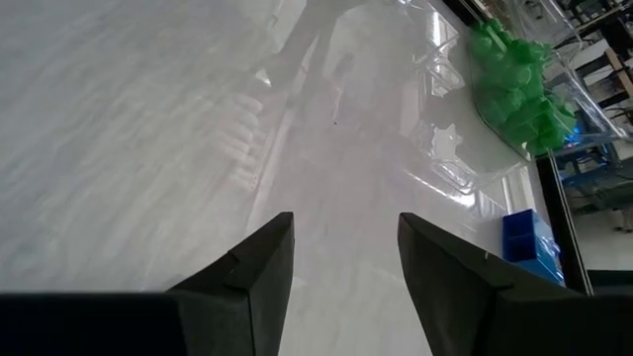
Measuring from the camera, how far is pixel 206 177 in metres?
0.176

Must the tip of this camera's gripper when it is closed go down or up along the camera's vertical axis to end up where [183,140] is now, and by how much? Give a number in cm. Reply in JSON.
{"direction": "up", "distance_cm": 4.0}

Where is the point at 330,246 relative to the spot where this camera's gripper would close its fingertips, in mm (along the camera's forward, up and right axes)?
(97, -24, 0)

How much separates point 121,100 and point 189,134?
0.122 feet

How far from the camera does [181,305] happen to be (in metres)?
0.035

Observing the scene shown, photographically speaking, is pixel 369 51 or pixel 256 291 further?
pixel 369 51

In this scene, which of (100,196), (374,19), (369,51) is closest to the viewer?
(100,196)

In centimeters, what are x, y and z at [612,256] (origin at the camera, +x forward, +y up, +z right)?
(316.0, -76.3, 296.8)

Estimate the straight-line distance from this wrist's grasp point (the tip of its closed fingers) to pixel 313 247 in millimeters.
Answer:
93

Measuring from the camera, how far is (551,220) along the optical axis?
0.444 meters

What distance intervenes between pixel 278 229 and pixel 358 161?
0.173 m

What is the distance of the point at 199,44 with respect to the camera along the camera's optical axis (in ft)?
0.688

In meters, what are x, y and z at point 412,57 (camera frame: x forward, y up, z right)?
(0.391, 0.149, 0.121)

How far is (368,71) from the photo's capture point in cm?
31.6

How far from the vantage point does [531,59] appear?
16.59 inches

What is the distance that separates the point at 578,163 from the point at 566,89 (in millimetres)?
3110

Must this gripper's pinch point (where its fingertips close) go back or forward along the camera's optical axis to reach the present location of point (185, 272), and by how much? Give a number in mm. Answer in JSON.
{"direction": "forward", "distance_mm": 43}

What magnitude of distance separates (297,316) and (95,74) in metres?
0.166

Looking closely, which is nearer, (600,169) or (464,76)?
(464,76)

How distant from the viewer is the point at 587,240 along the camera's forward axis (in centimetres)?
297.4

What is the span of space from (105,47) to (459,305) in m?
0.202

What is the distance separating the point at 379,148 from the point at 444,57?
10.24 inches

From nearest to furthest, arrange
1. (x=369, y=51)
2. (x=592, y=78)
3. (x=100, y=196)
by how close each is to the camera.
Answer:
(x=100, y=196) < (x=369, y=51) < (x=592, y=78)

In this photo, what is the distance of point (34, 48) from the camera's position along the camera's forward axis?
152 mm

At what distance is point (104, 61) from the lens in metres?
0.169

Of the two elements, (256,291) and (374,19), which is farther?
(374,19)

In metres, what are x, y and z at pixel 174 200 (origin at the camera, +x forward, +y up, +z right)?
(0.162, -0.010, -0.070)
